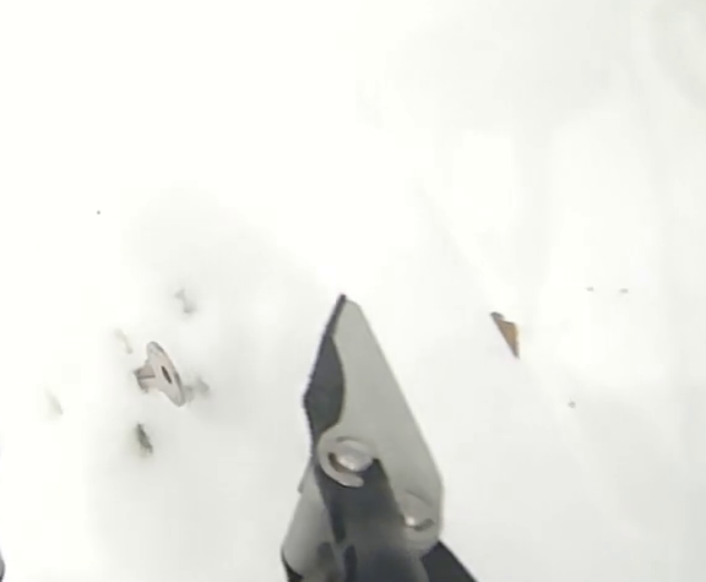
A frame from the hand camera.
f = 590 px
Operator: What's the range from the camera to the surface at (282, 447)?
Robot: Its depth is about 189 millimeters.
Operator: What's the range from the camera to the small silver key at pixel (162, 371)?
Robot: Its depth is about 186 millimeters.
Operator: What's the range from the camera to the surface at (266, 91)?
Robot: Its depth is about 191 millimeters.
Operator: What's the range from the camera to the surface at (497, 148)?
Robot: Its depth is about 196 millimeters.
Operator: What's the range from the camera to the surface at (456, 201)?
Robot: Its depth is about 194 millimeters.
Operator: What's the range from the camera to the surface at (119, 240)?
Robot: Its depth is about 187 millimeters.
